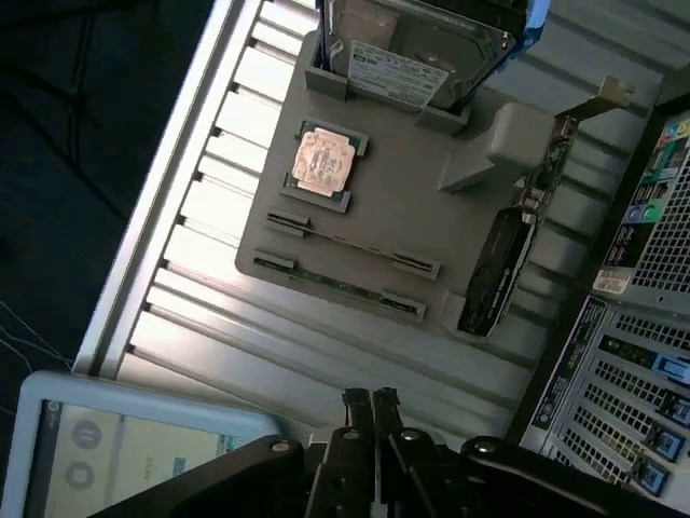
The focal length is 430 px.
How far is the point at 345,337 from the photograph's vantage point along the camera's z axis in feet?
1.20

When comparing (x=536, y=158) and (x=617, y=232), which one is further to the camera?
(x=617, y=232)

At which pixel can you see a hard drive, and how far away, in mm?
(421, 55), 243 mm

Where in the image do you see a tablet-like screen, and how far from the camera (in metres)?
(109,454), 0.339 metres

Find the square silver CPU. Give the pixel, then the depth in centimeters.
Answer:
(325, 162), 33.6 centimeters

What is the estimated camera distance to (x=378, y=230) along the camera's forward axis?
0.35 metres

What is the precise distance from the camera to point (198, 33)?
1123mm

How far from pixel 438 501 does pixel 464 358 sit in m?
0.31

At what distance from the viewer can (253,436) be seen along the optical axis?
1.100ft

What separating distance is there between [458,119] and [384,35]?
0.10 meters

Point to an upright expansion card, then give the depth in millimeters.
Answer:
[501, 260], 290 millimeters

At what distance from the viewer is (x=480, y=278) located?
316mm

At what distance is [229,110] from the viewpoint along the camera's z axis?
0.35 metres

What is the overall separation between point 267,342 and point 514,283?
0.20 meters

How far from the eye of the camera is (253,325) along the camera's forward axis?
36.5cm

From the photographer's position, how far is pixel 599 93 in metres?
0.23

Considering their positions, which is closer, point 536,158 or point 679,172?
point 536,158

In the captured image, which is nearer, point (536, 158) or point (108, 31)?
point (536, 158)

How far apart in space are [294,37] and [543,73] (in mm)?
213

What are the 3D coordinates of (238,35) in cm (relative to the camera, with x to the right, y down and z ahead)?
(-8.7, -19.0, 35.0)

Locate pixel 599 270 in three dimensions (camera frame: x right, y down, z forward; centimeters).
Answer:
(21.4, 0.5, 35.1)
